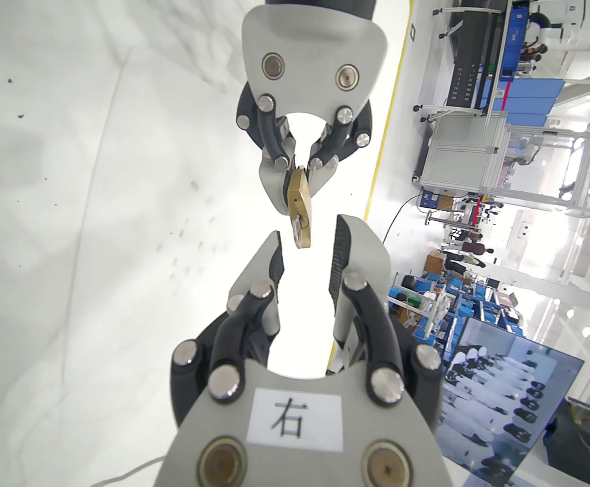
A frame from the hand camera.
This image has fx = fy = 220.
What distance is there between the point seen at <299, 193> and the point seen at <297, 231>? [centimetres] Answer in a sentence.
The distance from the point seen at <299, 193> to the point seen at <297, 231> is 2.7 cm.
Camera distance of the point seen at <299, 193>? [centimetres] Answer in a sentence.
From the lens, the point seen at <299, 193> is about 13.5 cm away.
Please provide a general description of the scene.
Two mechanical grippers face each other above a white surface with faint grey marbling, and the far one grasps a small gold-coloured object. To the right, a bright indoor space contains equipment, blue items, people and a large screen.
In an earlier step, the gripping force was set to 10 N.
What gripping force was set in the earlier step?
The gripping force was set to 10 N.
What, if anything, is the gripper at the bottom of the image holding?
The gripper at the bottom of the image is not holding anything.
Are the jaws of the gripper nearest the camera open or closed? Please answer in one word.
Open
